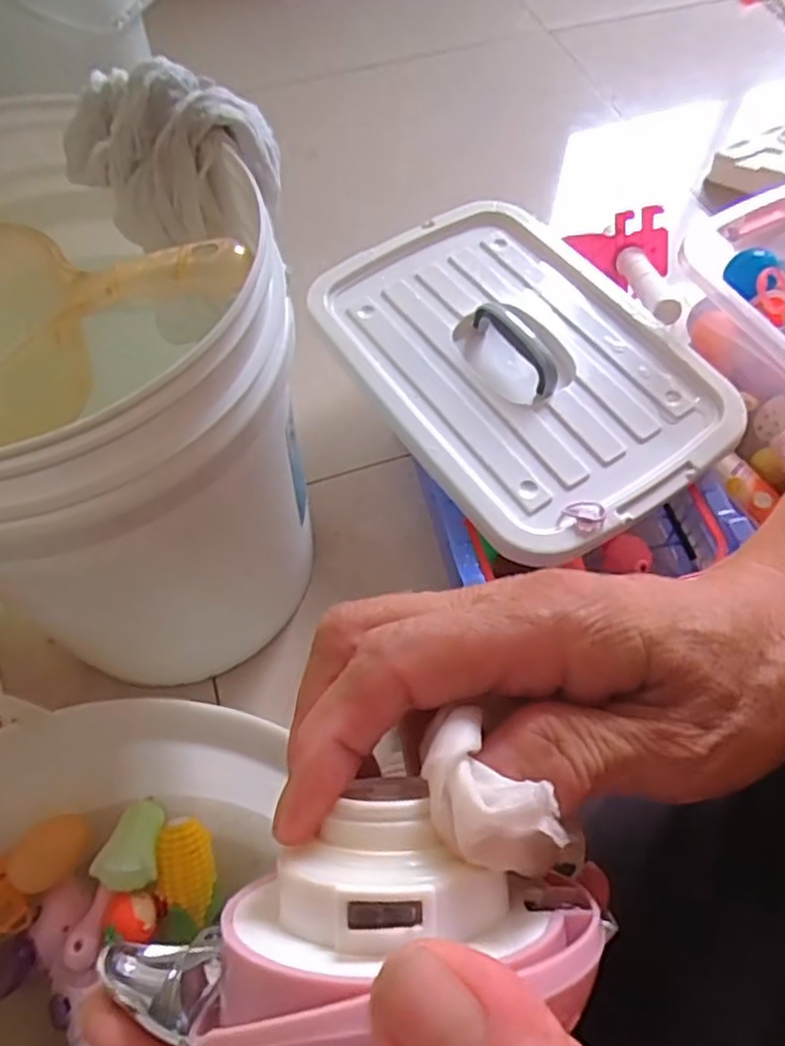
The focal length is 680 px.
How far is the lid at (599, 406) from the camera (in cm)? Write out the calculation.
Endpoints: (406, 232), (652, 512)
True span ≈ 36.3 cm
Span in the image = √((652 − 406)² + (512 − 232)²) = 373 px
Distance from the camera = focal length × true span ÷ span in the image = 680 × 36.3 ÷ 373 = 66.2 cm
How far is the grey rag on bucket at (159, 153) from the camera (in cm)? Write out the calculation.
Endpoints: (65, 153), (280, 154)
True span ≈ 13.7 cm
Span in the image = √((280 − 65)² + (154 − 153)²) = 215 px
Distance from the camera = focal length × true span ÷ span in the image = 680 × 13.7 ÷ 215 = 43.3 cm
